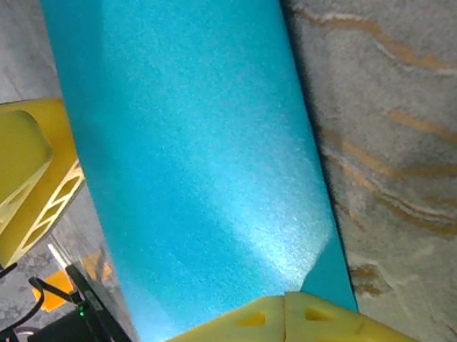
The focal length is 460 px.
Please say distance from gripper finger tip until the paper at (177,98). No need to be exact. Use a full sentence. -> The distance from the fingertips to the paper at (177,98) is 0.05 meters.
